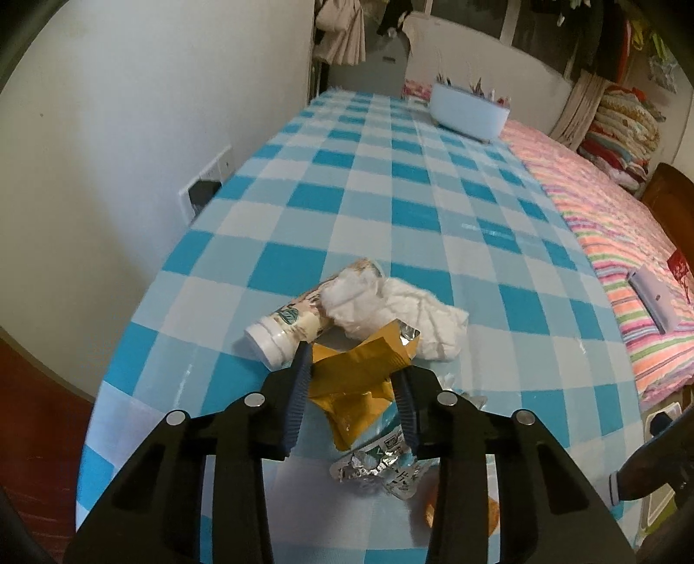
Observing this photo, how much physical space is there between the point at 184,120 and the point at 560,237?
718 millimetres

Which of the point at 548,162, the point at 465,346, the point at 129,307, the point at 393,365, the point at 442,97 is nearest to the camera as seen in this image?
the point at 393,365

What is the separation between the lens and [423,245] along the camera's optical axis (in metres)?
0.256

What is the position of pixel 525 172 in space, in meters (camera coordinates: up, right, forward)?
(0.258, 0.406, 0.477)

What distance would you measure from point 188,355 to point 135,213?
1.147 ft

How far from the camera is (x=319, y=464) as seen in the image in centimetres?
12.9

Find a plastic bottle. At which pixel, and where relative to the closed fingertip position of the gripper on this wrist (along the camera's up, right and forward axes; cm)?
(290, 321), offset (1.4, -3.4, 2.3)

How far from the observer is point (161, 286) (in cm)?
18.9

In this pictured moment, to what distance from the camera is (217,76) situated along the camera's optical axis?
0.425 metres

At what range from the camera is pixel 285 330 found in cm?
15.0

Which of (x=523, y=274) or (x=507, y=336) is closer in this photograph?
(x=507, y=336)

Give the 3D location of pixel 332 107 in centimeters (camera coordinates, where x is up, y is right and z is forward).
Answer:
(43.9, -4.0, 55.7)

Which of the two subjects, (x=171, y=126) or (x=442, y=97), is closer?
(x=171, y=126)

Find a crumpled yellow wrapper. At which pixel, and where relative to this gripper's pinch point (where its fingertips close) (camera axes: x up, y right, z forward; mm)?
[356, 372], offset (-3, 4, -21)

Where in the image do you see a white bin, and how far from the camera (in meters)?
[469, 113], 0.489 meters

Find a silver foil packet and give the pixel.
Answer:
[377, 467]

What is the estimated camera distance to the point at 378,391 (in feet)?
0.421

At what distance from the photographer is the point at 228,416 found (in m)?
0.066

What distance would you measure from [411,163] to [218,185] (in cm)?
38.8

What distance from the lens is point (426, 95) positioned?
1713 millimetres

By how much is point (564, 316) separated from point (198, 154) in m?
0.709

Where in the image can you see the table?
(433, 208)

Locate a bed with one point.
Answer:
[607,226]
